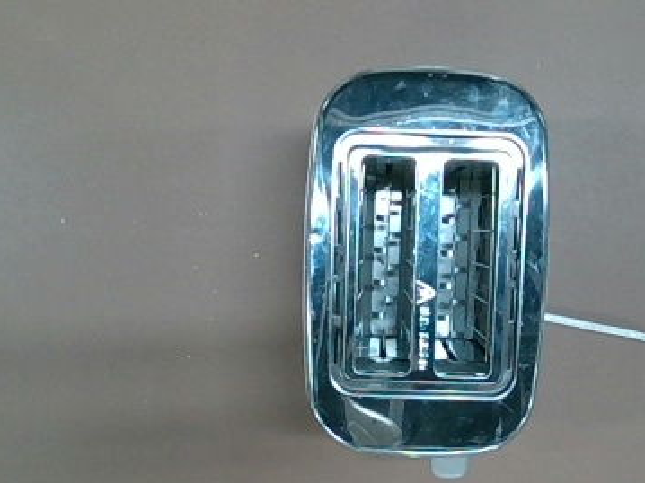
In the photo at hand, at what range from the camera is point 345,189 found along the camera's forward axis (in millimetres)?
440

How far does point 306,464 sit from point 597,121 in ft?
1.326

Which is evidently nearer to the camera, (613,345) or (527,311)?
(527,311)

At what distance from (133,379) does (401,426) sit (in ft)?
0.972

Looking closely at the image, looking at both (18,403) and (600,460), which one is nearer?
(600,460)

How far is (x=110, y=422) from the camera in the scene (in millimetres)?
641

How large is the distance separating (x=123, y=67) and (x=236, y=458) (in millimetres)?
361

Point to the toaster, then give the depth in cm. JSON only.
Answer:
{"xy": [426, 284], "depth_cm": 43.9}

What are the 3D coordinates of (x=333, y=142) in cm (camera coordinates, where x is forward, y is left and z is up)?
(44.1, -0.8, 6.1)

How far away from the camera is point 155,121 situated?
0.635m

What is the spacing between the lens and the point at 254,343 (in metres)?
0.629

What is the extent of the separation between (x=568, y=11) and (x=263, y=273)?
1.162 ft

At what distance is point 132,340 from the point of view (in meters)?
0.638

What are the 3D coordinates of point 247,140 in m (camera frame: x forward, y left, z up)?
(0.628, 0.065, 0.087)

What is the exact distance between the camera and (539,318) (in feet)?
1.444

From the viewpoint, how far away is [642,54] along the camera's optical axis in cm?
59.7

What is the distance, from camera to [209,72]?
631mm

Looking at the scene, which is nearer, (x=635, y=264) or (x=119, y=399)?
(x=635, y=264)
